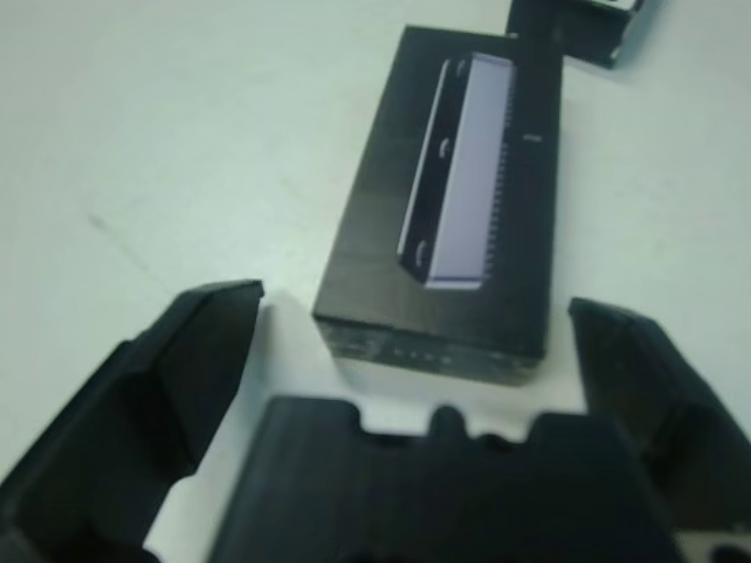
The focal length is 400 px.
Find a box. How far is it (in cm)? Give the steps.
Location: (436, 280)
Edges: (353, 186), (552, 218)
Apparent size = √((552 − 353)² + (218 − 186)²) = 202 px
Physical size ≈ 5.3 cm
Distance from the camera = focal length × physical size ÷ apparent size = 400 × 5.3 ÷ 202 = 10.5 cm
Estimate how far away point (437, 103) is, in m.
0.12
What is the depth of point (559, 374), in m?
0.11
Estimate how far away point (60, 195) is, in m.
0.14
